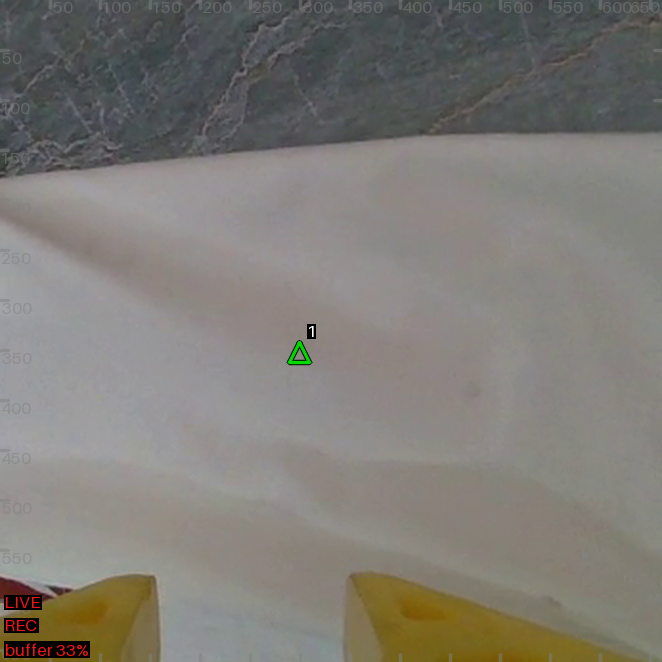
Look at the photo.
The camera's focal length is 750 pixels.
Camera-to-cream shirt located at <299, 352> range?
about 151 millimeters

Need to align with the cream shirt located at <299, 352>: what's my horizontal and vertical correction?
right: 10 millimeters, up: 2 millimeters

